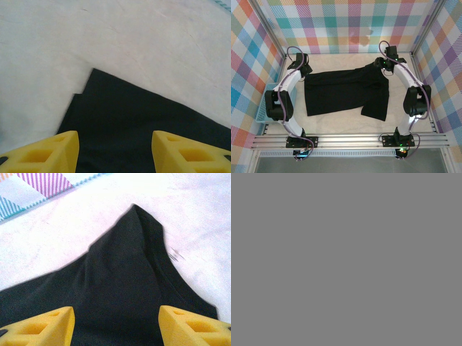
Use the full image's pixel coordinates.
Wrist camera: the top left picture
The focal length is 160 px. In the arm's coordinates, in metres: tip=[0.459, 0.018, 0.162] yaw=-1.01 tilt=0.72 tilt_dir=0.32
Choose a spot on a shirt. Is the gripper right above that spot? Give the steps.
Shirt: at (141, 119)
Where the gripper would land: (94, 127)
Gap right in the picture ≈ 0.067 m
Gap up in the picture ≈ 0.010 m
Picture right, in the arm's axes = (cos(yaw), sin(yaw)) = (cos(-1.01), sin(-1.01)) = (0.532, -0.847)
Picture up, in the arm's axes = (-sin(yaw), cos(yaw)) = (0.847, 0.532)
Move = gap right × picture right + gap up × picture up = 0.067 × (0.532, -0.847) + 0.010 × (0.847, 0.532) = (0.044, -0.051) m
New position = tip + move = (0.459, 0.018) + (0.044, -0.051) = (0.503, -0.033) m
Length of the move = √(0.044² + (-0.051)²) = 0.067 m
Lined up (within 0.02 m)? 0.067 ≥ 0.02, so no
